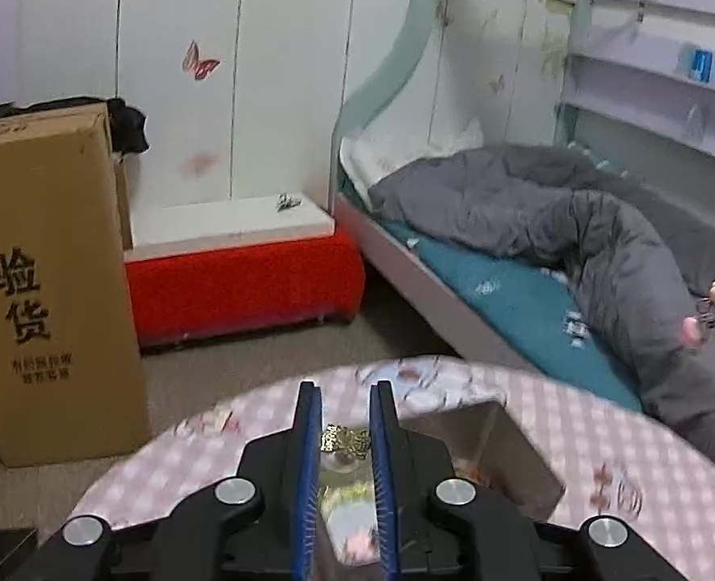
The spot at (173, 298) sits 1.39 m from the camera.
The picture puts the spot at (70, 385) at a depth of 1.00 m.
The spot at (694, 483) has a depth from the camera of 0.33 m.
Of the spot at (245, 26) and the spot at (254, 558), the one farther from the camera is the spot at (245, 26).
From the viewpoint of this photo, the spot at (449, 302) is 1.24 m away.
